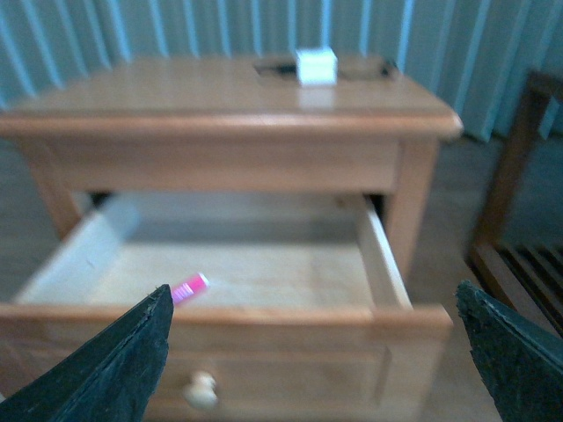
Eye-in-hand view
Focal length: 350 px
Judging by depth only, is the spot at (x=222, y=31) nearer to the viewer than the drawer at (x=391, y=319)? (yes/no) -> No.
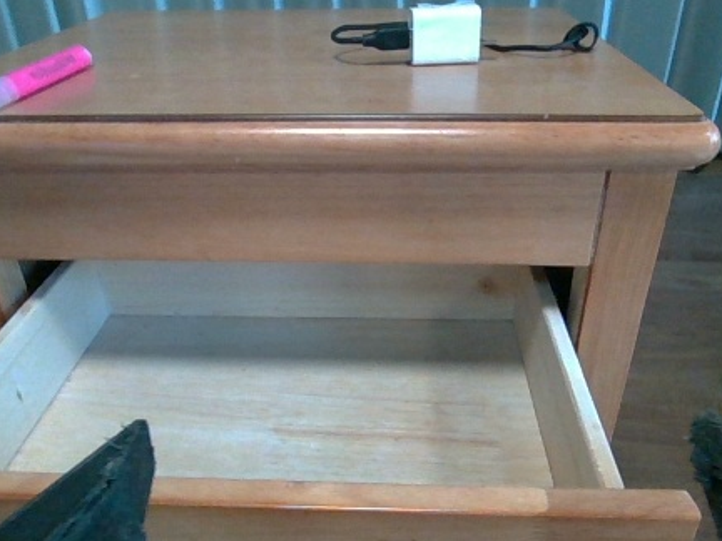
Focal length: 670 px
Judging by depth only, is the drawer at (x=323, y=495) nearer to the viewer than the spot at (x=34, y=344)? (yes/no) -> Yes.
